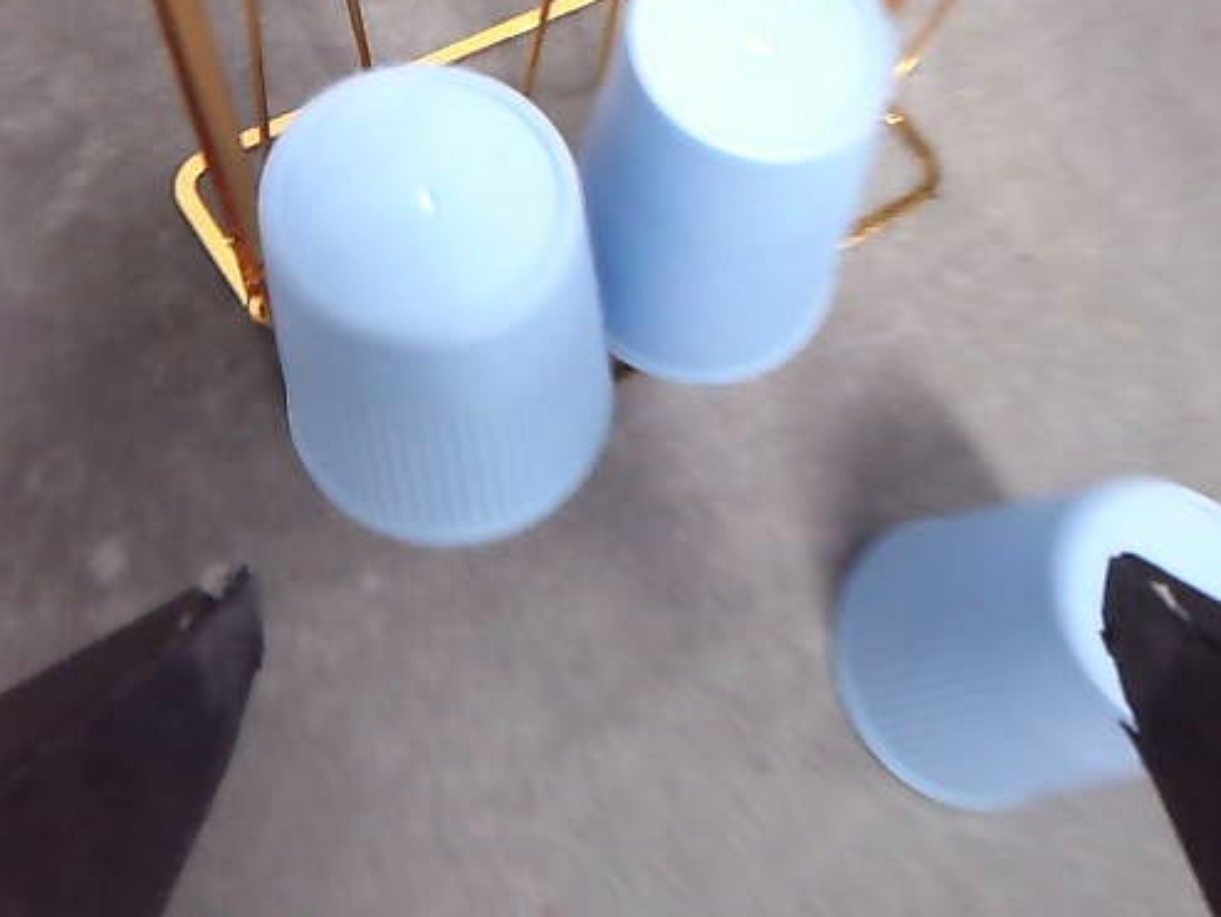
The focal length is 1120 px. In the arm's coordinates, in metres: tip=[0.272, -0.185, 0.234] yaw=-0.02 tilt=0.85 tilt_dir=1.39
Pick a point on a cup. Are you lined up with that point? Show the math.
Cup: pixel (423, 213)
Going straight down, the gripper lands at: (553, 780)
Error right in the image ≈ -0.039 m
Error up in the image ≈ 0.080 m
Image right, in the arm's axes = (cos(yaw), sin(yaw)) = (cos(-0.02), sin(-0.02)) = (1.000, -0.020)
Image up, in the arm's axes = (-sin(yaw), cos(yaw)) = (0.020, 1.000)
Move = error right × image right + error up × image up = -0.039 × (1.000, -0.020) + 0.080 × (0.020, 1.000) = (-0.037, 0.081) m
Goal = tip + move = (0.272, -0.185) + (-0.037, 0.081) = (0.235, -0.104) m
Distance to move = √((-0.037)² + 0.081²) = 0.089 m
Lined up (within 0.02 m)? 0.089 ≥ 0.02, so no
